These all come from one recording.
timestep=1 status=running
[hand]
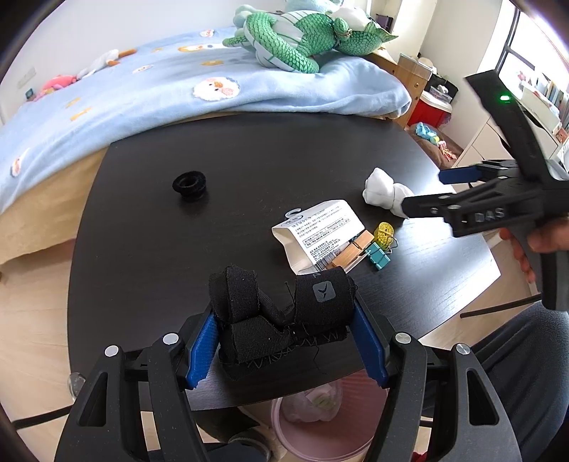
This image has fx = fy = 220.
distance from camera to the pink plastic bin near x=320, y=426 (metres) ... 0.36
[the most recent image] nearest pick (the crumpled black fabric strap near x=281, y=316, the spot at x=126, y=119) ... crumpled black fabric strap near x=281, y=316
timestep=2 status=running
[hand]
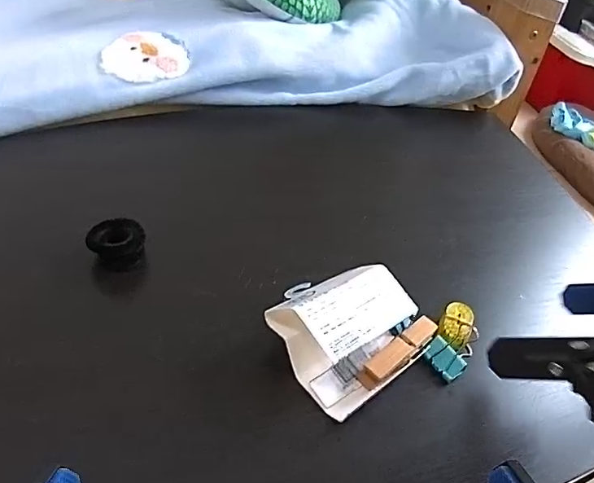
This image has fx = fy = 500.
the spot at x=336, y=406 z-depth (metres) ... 0.25
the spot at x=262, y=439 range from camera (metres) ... 0.23
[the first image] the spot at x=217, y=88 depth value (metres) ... 0.30
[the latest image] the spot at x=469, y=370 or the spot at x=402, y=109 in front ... spot at x=469, y=370
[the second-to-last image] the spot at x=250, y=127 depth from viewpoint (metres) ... 0.31
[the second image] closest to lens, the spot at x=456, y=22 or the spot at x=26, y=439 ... spot at x=26, y=439
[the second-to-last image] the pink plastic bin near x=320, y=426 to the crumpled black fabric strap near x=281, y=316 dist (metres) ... 0.47
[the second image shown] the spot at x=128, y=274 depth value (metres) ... 0.30
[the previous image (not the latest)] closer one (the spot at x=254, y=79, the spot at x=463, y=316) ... spot at x=254, y=79
